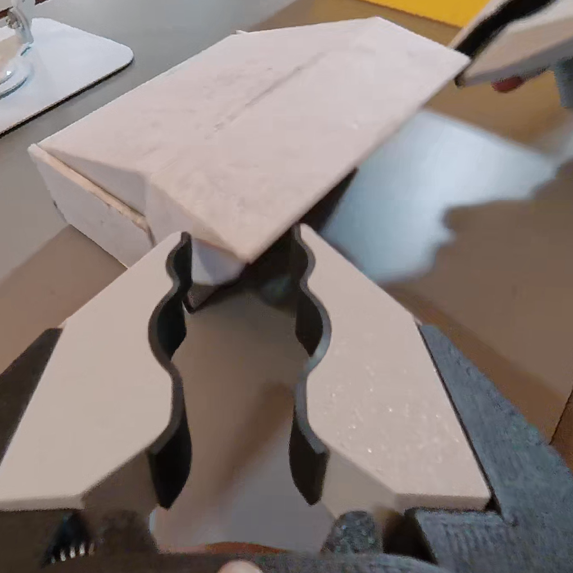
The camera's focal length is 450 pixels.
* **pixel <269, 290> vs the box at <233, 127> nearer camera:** The box at <233, 127>
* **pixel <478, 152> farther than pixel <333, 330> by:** 8.2 inches
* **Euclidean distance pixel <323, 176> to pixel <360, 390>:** 4.0 inches
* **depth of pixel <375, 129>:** 7.1 inches
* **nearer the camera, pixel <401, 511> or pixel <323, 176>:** Pixel <401, 511>
